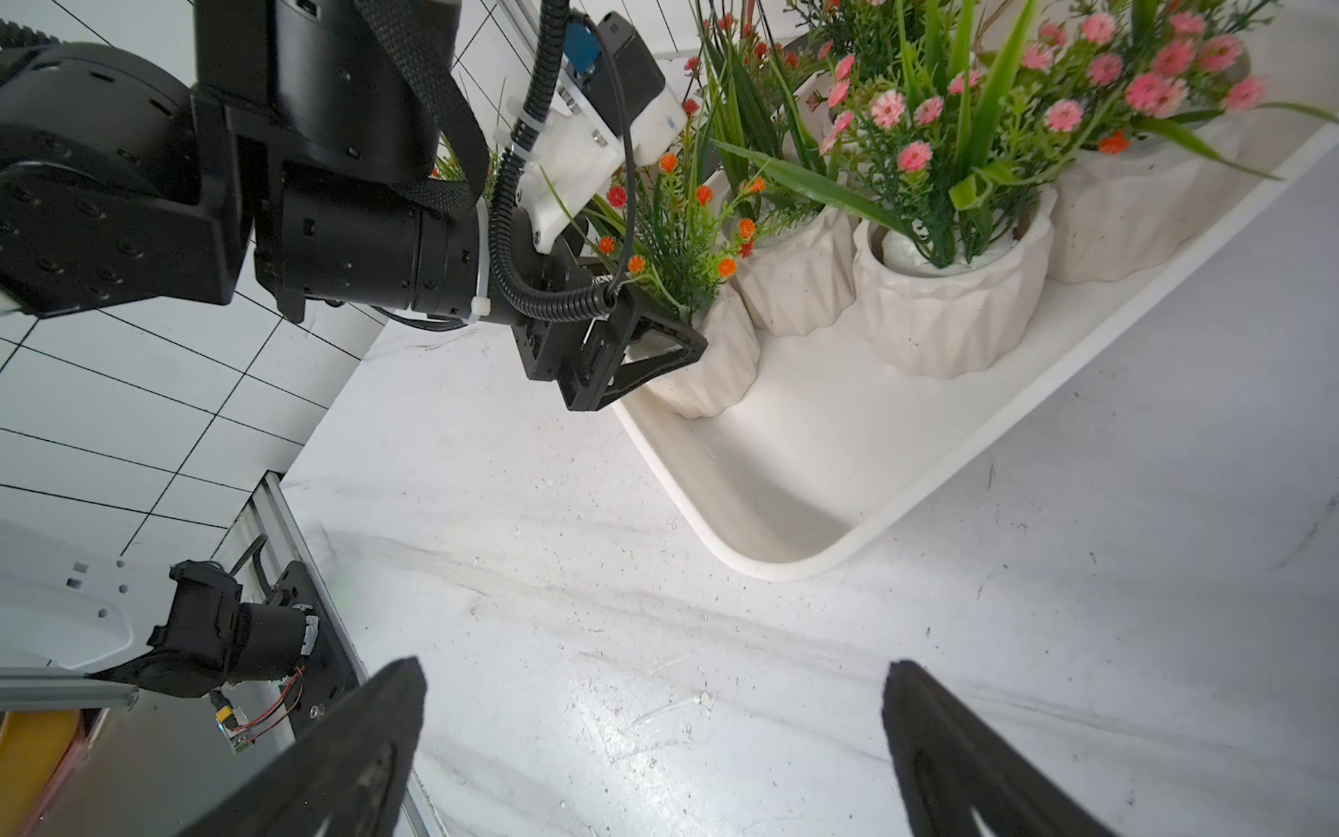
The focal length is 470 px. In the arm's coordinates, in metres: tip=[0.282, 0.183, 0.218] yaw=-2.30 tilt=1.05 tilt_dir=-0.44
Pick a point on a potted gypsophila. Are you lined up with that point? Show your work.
Potted gypsophila: at (724, 370)
Where the gripper would land if it went straight down: (819, 701)
Error right in the picture ≈ -0.026 m
Error up in the picture ≈ 0.182 m
Picture right, in the arm's axes = (cos(yaw), sin(yaw)) = (cos(-2.30), sin(-2.30)) = (-0.666, -0.746)
Picture up, in the arm's axes = (-sin(yaw), cos(yaw)) = (0.746, -0.666)
Move = error right · picture right + error up · picture up = -0.026 · (-0.666, -0.746) + 0.182 · (0.746, -0.666) = (0.153, -0.102) m
Goal = tip + move = (0.282, 0.183) + (0.153, -0.102) = (0.435, 0.081) m
Length of the move = √(0.153² + (-0.102)²) = 0.184 m
Lined up (within 0.02 m)? 0.184 ≥ 0.02, so no
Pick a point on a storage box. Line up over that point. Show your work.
Storage box: at (787, 563)
Where the gripper would land if it went straight down: (819, 701)
Error right in the picture ≈ 0.006 m (measured parallel to the ground, though from here the point appears left of the landing spot)
Error up in the picture ≈ 0.051 m
Picture right, in the arm's axes = (cos(yaw), sin(yaw)) = (cos(-2.30), sin(-2.30)) = (-0.666, -0.746)
Picture up, in the arm's axes = (-sin(yaw), cos(yaw)) = (0.746, -0.666)
Move = error right · picture right + error up · picture up = 0.006 · (-0.666, -0.746) + 0.051 · (0.746, -0.666) = (0.034, -0.038) m
Goal = tip + move = (0.282, 0.183) + (0.034, -0.038) = (0.316, 0.145) m
Length of the move = √(0.034² + (-0.038)²) = 0.051 m
Lined up to begin with (within 0.02 m)? 0.051 ≥ 0.02, so no
